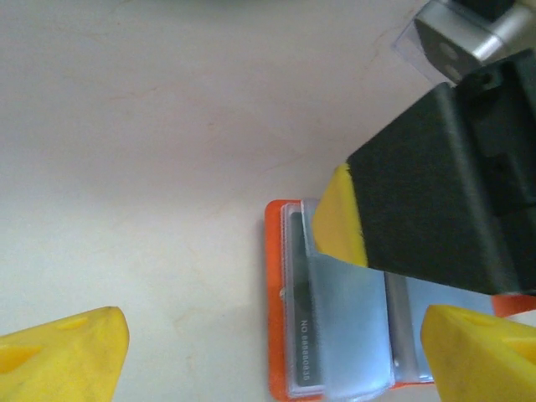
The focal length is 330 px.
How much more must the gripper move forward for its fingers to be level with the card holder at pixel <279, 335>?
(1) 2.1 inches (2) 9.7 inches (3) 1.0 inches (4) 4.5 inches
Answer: 1
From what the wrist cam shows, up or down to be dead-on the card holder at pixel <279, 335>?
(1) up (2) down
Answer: 2
